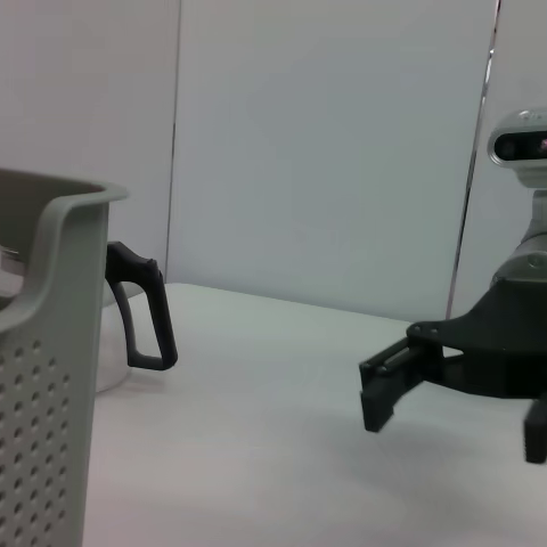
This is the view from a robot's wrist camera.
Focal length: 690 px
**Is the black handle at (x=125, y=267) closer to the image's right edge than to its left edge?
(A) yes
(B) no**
(B) no

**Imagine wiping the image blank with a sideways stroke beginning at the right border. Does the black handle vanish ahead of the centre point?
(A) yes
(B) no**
(B) no

